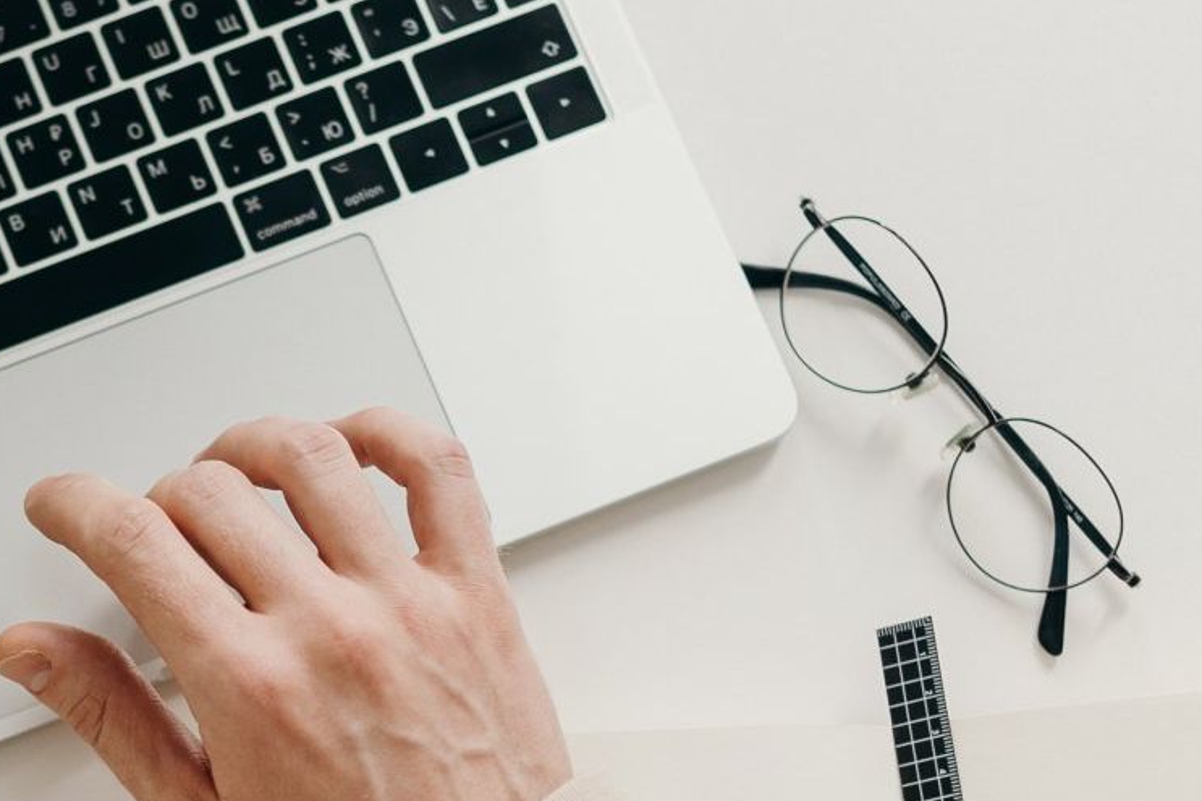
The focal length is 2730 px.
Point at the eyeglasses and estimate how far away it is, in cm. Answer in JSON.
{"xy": [992, 457], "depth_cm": 73.4}
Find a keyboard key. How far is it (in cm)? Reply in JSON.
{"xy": [60, 292], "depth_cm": 70.3}
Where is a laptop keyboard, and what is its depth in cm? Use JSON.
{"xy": [80, 118], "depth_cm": 70.9}
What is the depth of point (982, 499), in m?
0.731
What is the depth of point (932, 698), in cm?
70.0
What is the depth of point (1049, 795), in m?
0.694
